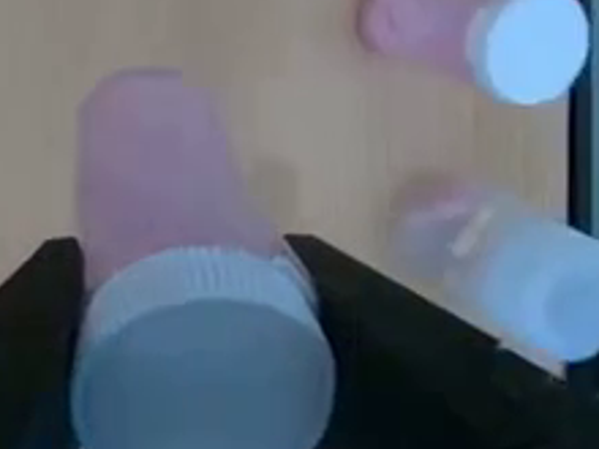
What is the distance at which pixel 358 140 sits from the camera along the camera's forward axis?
0.881 ft

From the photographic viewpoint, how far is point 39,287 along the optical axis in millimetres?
88

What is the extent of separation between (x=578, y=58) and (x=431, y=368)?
15.0cm

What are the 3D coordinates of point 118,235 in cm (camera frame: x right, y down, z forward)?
(-2.0, 0.1, 9.5)

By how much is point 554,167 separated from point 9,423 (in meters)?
0.257

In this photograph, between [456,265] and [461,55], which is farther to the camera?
[456,265]

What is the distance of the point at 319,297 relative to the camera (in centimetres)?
9.3

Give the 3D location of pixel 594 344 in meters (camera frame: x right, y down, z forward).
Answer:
(0.070, 0.029, 0.243)

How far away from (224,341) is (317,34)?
18.1 cm

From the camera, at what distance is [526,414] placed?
0.072 meters

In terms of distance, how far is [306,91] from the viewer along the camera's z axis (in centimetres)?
25.7

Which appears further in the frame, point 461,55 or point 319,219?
point 319,219

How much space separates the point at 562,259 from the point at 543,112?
0.234 feet

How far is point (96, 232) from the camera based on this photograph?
0.099 meters

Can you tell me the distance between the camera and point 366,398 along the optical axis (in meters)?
0.083

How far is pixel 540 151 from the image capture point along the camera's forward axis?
0.295m

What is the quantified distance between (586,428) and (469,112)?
217 mm

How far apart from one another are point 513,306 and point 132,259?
0.538ft

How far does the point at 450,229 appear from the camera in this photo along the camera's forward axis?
27.0cm

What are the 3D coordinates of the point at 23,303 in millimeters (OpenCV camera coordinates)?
(-27, 8, 84)
